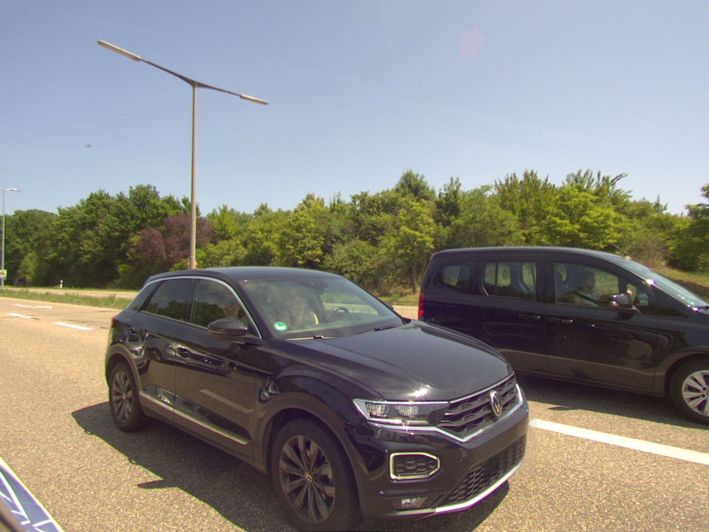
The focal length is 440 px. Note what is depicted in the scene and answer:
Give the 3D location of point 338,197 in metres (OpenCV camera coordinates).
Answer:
(-1.49, -6.28, 41.93)

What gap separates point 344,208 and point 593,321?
37.6 meters

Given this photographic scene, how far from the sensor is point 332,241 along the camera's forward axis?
35.8 metres

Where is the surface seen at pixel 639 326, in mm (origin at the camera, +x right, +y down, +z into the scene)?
(2976, 609, 4599)

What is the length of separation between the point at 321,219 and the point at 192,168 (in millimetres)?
19806

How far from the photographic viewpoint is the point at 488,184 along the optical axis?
96.5 feet

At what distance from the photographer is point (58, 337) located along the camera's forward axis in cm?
1076

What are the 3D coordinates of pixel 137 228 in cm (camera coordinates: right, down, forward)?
(-2882, -482, 5883)

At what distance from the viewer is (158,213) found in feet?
163

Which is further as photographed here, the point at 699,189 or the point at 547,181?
the point at 547,181

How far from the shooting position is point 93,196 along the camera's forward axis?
62467 mm

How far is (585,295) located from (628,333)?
143 centimetres

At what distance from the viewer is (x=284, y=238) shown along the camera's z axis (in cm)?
3921

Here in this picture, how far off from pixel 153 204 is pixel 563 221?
43378mm

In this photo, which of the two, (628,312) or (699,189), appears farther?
(699,189)

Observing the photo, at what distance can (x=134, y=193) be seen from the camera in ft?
192

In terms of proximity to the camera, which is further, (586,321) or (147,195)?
(147,195)

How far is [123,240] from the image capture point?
56981 mm

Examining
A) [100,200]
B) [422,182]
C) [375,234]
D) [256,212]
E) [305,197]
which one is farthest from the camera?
[100,200]

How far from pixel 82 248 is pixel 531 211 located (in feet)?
188

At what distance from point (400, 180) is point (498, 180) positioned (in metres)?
10.6

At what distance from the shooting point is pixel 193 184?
17.1 m

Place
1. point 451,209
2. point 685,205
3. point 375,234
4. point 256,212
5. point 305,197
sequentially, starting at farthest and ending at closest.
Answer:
point 256,212
point 305,197
point 375,234
point 451,209
point 685,205
